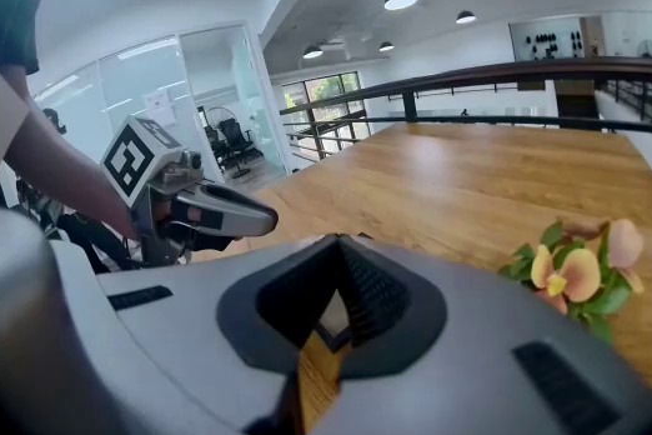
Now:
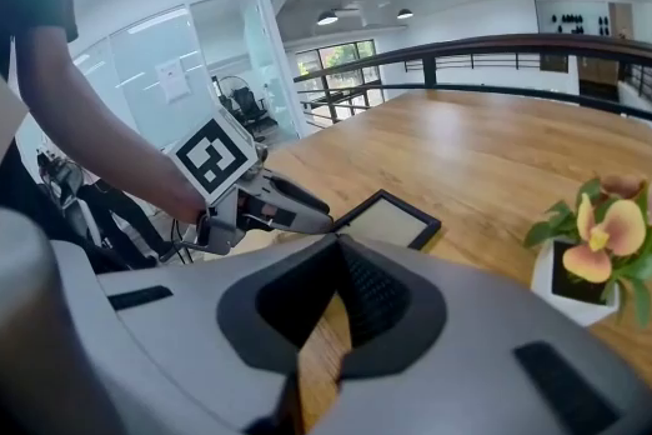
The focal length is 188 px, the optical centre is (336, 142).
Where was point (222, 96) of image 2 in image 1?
[208, 127]
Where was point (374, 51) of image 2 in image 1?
[357, 83]
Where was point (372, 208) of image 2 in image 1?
hidden
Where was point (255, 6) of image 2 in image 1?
[243, 40]
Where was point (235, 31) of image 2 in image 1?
[223, 63]
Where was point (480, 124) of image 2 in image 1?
[459, 158]
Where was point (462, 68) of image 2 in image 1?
[443, 95]
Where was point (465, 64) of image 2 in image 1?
[445, 93]
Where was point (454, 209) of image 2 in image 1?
[431, 249]
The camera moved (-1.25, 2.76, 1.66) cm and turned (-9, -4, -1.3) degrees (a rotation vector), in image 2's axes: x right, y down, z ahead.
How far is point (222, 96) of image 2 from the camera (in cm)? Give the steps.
Match in image 1: (208, 127)
Lens distortion: too large to triangulate
Depth ~ 363.8 cm
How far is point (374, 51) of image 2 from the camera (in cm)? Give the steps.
Match in image 1: (357, 83)
Lens distortion: small
With the camera's turn undone = (357, 83) rotated by (9, 4, 1.3) degrees = (374, 48)
Parallax in y = 48 - 51 = -3 px, too small to triangulate
Depth ~ 595.4 cm
